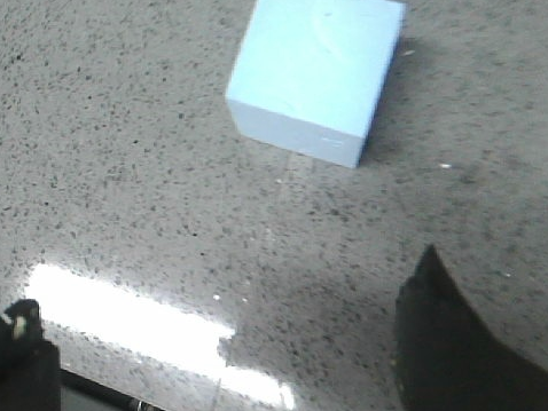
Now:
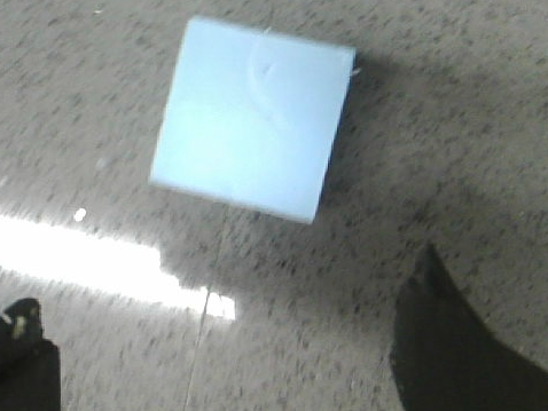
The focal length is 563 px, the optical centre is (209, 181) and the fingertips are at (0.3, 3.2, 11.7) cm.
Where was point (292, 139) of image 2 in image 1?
[347, 70]
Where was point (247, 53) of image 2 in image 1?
[312, 0]
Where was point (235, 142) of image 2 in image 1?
[298, 70]
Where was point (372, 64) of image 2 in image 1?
[423, 47]
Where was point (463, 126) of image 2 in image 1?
[508, 102]
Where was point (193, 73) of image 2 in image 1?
[267, 13]
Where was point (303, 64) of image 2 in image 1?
[359, 12]
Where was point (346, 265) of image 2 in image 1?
[397, 217]
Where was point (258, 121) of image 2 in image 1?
[318, 55]
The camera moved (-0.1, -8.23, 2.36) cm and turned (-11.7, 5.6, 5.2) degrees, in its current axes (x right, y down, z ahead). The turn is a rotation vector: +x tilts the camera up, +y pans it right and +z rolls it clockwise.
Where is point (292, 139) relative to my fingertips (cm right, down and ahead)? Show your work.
Match in image 1: (347, 70)
Lens distortion: small
Without the rotation = (347, 70) rotated by (11.7, -5.6, -5.2) degrees = (280, -63)
Disparity in y = -63 - 139 = -202 px
Pixels from centre = -63 - 181 = -244 px
Depth = (focal length * move down - pixels from centre * move ahead) / disparity = (563 * (-8.23) - (-244) * 2.36) / (-202) = (-4633.49 - (-575.84)) / (-202) = -4057.65 / (-202) = 20.1 cm
Right of the camera = (x - centre x) * depth / focal length = (292 - 209) * 20.1 / 563 = 3.0 cm
Down from the camera = (y - centre y) * depth / focal length = (139 - 181) * 20.1 / 563 = -1.5 cm
Offset = (right, down, depth) - fingertips = (3.0, -1.5, 20.1) - (0.3, 3.2, 11.7) = (2.7, -4.7, 8.4) cm
Would the fingertips close on that exact spot? no
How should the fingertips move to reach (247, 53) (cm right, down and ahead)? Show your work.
Match in image 1: (312, 0)
Lens distortion: small
Without the rotation = (312, 0) rotated by (11.7, -5.6, -5.2) degrees = (239, -142)
Disparity in y = -142 - 53 = -195 px
Pixels from centre = -142 - 181 = -323 px
Depth = (focal length * move down - pixels from centre * move ahead) / disparity = (563 * (-8.23) - (-323) * 2.36) / (-195) = (-4633.49 - (-762.28)) / (-195) = -3871.21 / (-195) = 19.9 cm
Right of the camera = (x - centre x) * depth / focal length = (247 - 209) * 19.9 / 563 = 1.3 cm
Down from the camera = (y - centre y) * depth / focal length = (53 - 181) * 19.9 / 563 = -4.5 cm
Offset = (right, down, depth) - fingertips = (1.3, -4.5, 19.9) - (0.3, 3.2, 11.7) = (1.0, -7.7, 8.2) cm
Would the fingertips close on that exact spot? no
